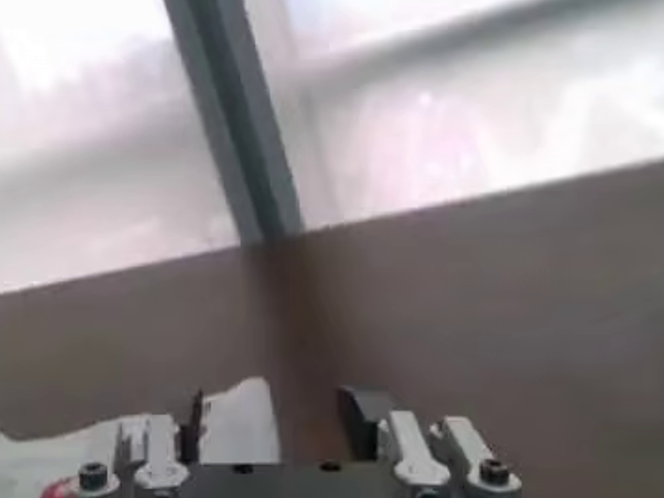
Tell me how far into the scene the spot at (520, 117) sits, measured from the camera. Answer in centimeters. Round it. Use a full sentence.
The distance from the camera to the spot at (520, 117) is 83 centimeters.
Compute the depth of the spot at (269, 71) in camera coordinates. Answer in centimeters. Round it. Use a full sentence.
Along the camera's viewing axis, the spot at (269, 71) is 84 centimeters out.
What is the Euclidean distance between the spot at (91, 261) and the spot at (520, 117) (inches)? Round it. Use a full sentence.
Between the spot at (91, 261) and the spot at (520, 117), the distance is 26 inches.
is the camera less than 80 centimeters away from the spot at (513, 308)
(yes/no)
Yes
